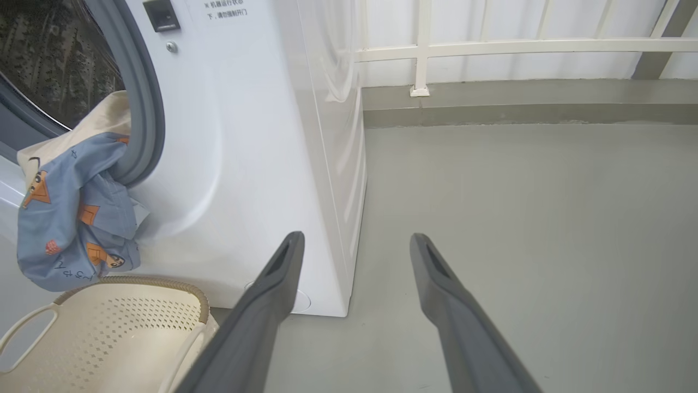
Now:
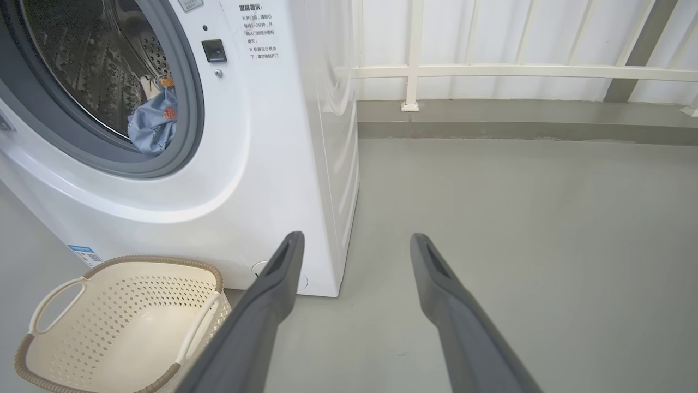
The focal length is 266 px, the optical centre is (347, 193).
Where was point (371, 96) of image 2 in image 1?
[376, 82]
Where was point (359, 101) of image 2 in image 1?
[363, 88]
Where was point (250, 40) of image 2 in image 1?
out of view
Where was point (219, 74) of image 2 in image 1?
[172, 49]
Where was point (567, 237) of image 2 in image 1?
[610, 234]
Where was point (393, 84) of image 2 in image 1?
[401, 67]
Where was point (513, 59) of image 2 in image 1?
[533, 34]
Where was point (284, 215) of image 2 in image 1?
[277, 224]
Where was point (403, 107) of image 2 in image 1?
[412, 92]
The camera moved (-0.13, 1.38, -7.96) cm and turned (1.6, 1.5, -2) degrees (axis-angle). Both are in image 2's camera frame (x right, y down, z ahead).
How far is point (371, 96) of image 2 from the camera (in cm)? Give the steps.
In image 1: (376, 82)
Lens distortion: small
With the camera's turn undone = (376, 82) rotated by (-1.6, -1.5, 2) degrees = (372, 92)
Shift in y = 92 − 96 = -4 px, too small to triangulate
Depth ≈ 107.1 cm
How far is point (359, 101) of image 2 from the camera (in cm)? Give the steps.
In image 1: (363, 88)
Lens distortion: small
With the camera's turn undone = (363, 88) rotated by (-1.6, -1.5, 2) degrees = (359, 97)
Shift in y = 97 − 101 = -4 px, too small to triangulate
Depth ≈ 108.6 cm
